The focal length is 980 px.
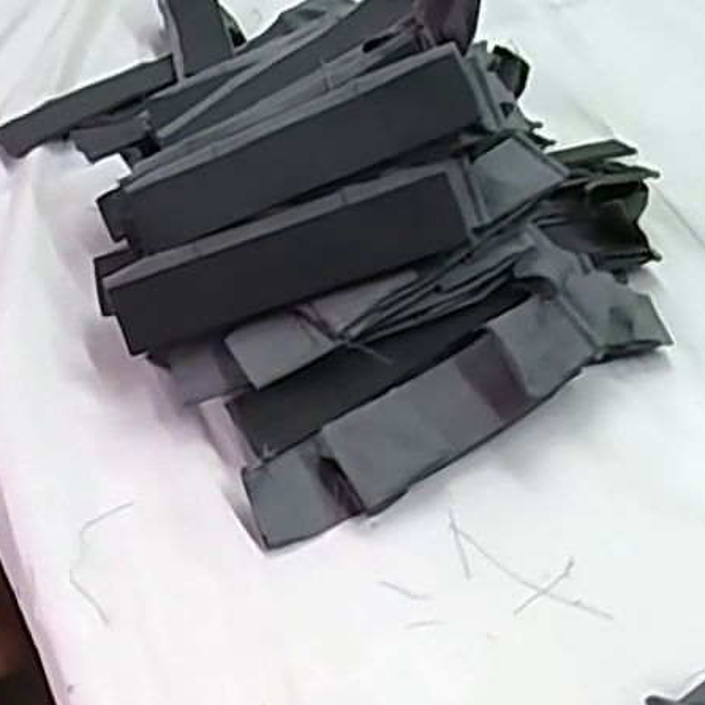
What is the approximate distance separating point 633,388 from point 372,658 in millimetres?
214

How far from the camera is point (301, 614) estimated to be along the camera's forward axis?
447 mm

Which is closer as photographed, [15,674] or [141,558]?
[141,558]

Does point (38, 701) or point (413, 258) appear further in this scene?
point (38, 701)

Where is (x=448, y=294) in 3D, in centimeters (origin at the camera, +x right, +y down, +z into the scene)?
(5.0, -3.0, 51.2)

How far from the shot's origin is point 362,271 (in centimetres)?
50.5

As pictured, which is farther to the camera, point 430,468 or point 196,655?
point 430,468

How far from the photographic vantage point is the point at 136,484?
495 millimetres

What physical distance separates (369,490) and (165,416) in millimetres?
124

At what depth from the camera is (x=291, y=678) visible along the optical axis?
42.6 cm

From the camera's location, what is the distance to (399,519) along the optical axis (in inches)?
18.93

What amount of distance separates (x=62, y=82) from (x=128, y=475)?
385mm

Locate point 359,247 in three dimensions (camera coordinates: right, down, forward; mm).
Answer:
(4, -54, 502)

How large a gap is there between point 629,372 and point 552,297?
2.68 inches

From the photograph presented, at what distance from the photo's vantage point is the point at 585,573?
0.459 metres

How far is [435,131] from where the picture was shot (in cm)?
48.8

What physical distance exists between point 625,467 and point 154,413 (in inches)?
9.78

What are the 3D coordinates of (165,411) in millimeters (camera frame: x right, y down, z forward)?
(-101, 32, 526)

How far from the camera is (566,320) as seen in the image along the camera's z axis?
51.5 centimetres

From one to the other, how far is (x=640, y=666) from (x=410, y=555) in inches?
4.42

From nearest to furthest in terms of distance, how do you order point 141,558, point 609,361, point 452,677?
1. point 452,677
2. point 141,558
3. point 609,361

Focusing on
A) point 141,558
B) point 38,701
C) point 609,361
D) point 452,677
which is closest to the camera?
point 452,677

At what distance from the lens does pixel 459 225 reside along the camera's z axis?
497 mm
